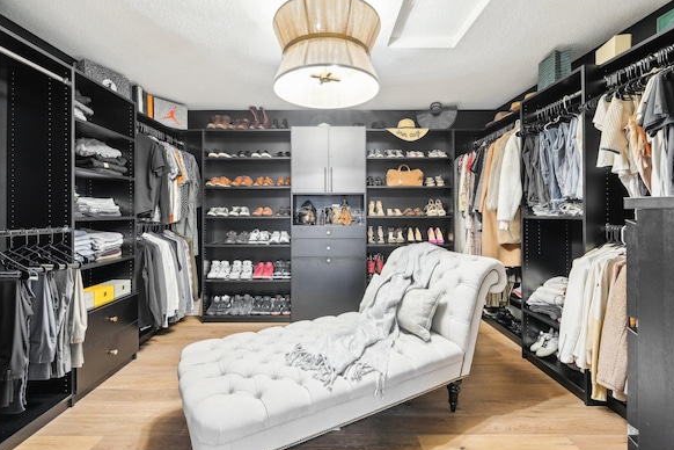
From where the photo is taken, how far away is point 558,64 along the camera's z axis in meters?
2.70

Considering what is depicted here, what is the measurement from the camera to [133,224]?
2828 millimetres

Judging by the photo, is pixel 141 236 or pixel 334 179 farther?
pixel 334 179

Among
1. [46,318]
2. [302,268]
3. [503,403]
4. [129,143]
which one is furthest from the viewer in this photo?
[302,268]

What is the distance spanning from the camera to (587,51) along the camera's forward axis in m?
2.76

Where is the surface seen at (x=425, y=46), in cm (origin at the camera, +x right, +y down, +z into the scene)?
(64, -129, 258)

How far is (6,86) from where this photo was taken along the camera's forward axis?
204 centimetres

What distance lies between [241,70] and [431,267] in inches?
87.3

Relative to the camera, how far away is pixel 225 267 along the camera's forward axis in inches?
158

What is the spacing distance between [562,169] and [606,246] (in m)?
0.63

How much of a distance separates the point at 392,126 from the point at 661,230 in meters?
3.73

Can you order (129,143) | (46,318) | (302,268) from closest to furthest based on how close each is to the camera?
(46,318) → (129,143) → (302,268)

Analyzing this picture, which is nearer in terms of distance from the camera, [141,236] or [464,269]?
[464,269]

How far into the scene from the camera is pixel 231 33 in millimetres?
2343

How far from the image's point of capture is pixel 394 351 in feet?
6.21

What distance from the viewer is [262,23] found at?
7.34 feet

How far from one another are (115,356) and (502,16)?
3469mm

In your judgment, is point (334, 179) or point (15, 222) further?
point (334, 179)

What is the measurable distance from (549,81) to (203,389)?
10.2 feet

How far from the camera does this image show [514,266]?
3198mm

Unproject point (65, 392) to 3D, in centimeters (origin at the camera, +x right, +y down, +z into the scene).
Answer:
(-165, 101, 212)

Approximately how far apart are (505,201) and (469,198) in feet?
2.37

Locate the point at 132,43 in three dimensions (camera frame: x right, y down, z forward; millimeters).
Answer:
(-1465, -1298, 2478)
